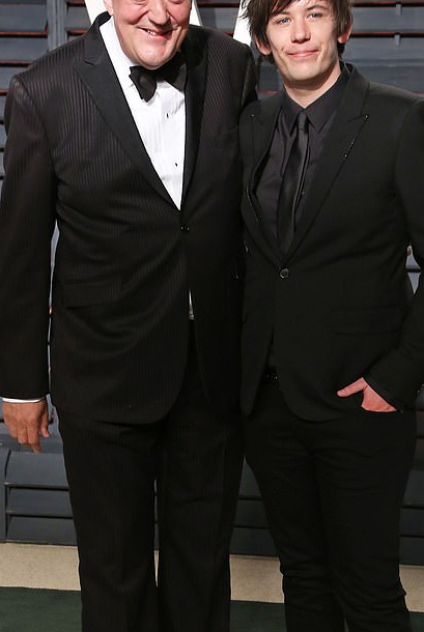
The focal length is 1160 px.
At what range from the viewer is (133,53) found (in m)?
2.34

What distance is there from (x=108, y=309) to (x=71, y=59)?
20.6 inches

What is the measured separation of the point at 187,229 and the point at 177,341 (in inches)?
9.4

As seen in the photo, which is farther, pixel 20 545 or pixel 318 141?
pixel 20 545

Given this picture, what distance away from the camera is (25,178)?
2.39 m

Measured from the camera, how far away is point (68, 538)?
14.4 feet

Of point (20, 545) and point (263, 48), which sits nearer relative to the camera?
point (263, 48)

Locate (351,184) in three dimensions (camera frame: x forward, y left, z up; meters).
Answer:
(2.20, -0.26, 0.25)

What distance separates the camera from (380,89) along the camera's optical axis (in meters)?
2.25

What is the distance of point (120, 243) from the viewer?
7.84ft

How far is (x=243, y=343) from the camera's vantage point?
7.90 ft

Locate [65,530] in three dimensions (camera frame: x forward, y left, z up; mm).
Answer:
(4383, 558, -820)

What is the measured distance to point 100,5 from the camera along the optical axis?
4.17m

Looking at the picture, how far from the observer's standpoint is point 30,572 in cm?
409

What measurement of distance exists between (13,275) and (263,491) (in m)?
0.71

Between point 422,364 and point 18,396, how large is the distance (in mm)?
896

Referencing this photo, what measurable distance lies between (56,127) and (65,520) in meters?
2.34

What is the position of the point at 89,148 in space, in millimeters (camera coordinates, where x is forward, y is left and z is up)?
(2371, 248, 339)

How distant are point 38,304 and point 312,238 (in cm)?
64

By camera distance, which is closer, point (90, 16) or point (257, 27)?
point (257, 27)

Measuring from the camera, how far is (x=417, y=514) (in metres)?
4.16
